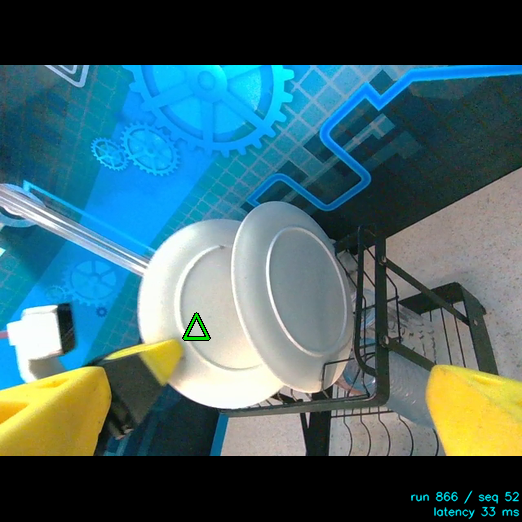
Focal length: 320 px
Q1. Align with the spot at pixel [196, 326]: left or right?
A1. left

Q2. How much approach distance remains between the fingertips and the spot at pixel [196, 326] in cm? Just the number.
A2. 17.5

